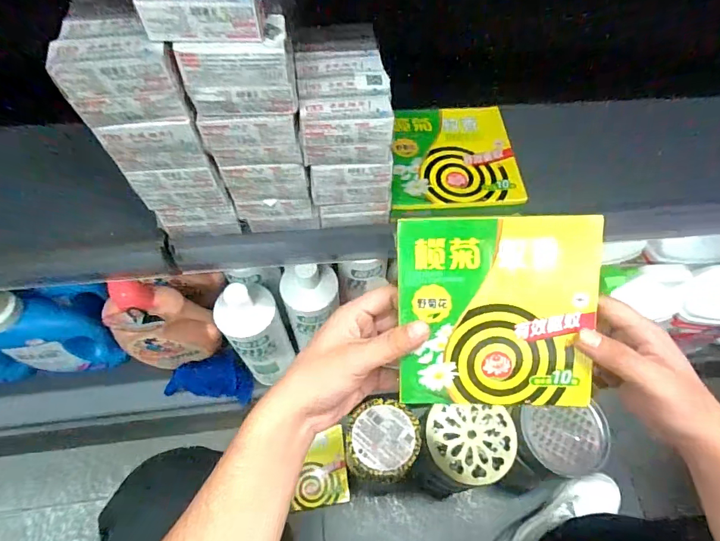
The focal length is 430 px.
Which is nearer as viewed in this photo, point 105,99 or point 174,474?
point 105,99

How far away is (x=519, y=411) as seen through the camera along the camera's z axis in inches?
25.47

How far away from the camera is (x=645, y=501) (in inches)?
29.80

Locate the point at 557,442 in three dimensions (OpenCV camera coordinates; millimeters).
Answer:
(308, 268, 640)

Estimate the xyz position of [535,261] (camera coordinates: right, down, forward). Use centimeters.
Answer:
(12.4, -0.5, 29.8)

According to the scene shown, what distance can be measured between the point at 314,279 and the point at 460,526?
561 mm

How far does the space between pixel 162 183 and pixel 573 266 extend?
12.79 inches

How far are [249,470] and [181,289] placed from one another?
0.404 m

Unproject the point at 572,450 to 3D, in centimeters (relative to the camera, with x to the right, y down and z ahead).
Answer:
(33.0, 28.0, 63.6)

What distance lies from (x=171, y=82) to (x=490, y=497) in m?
0.809

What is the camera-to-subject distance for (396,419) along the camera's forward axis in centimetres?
60.4

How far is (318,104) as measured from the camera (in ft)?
1.072

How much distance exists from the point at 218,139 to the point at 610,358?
319 mm

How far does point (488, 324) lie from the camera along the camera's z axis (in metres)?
0.307

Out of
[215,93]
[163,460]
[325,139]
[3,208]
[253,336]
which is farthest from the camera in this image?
[3,208]

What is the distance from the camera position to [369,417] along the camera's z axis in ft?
1.988

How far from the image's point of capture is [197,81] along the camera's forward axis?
0.297 meters

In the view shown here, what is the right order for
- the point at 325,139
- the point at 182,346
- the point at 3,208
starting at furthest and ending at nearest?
the point at 3,208 > the point at 182,346 > the point at 325,139

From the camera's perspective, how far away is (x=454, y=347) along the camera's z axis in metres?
0.311

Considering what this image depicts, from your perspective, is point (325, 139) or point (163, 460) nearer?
point (325, 139)

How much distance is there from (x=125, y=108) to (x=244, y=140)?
77mm

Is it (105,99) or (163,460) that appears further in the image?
(163,460)

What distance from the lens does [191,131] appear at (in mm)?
326
